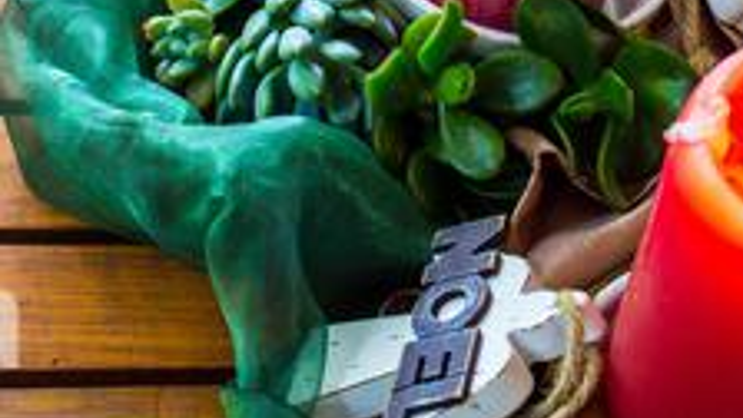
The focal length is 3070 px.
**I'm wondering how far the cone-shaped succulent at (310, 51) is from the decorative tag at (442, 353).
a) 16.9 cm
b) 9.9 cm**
b)

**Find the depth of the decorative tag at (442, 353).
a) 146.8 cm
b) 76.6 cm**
b)

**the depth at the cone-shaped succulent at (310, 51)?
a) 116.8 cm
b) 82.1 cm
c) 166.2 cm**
b)

